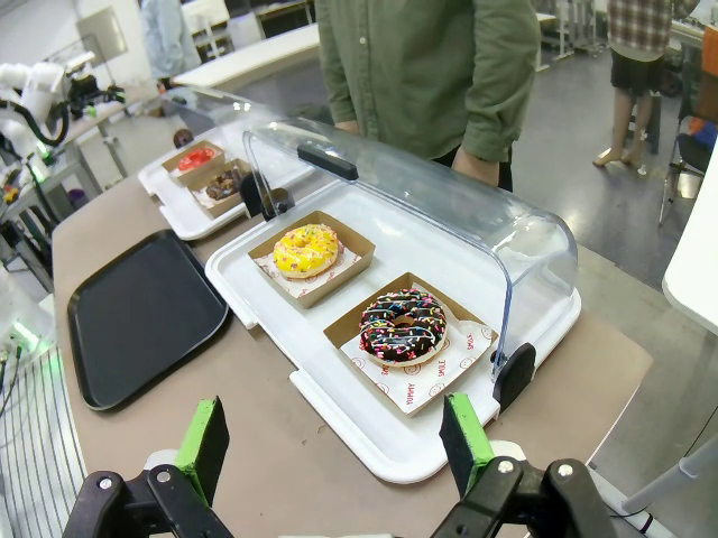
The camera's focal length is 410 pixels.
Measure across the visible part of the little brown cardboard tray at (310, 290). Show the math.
Actual span ≈ 12.8 cm
Edges: (273, 283), (352, 230)
Span in pixels = √((352 - 273)² + (283 - 230)²) = 95 px
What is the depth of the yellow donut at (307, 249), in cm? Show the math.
Actual span ≈ 8.5 cm
Edges: (275, 261), (337, 241)
Span in pixels = √((337 - 275)² + (261 - 241)²) = 65 px
Depth = focal length × actual span / span in pixels = 410 × 8.5 / 65 = 53.6 cm
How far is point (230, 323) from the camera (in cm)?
51.8
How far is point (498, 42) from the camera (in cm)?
50.4
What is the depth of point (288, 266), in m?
0.52
